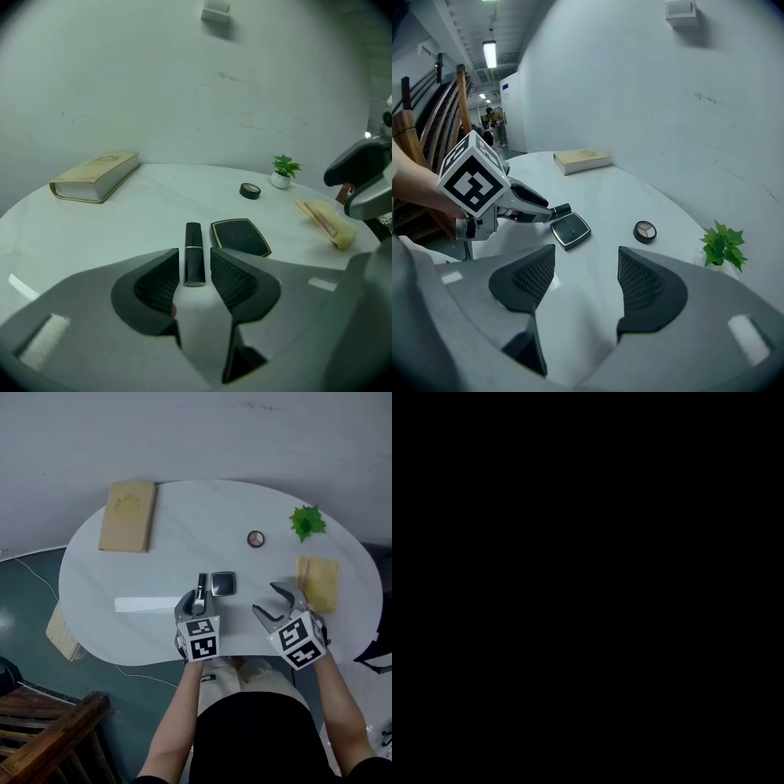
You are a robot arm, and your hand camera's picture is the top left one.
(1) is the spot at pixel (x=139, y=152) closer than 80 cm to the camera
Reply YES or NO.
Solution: YES
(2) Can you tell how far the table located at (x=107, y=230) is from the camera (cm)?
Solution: ~14.1 cm
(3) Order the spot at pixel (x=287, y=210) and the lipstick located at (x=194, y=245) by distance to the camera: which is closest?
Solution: the lipstick located at (x=194, y=245)
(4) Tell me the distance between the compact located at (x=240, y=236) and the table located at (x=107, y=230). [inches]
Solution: ~7.3 in
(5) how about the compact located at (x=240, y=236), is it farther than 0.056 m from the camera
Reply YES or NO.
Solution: YES
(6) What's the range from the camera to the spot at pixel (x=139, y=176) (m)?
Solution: ~0.297 m
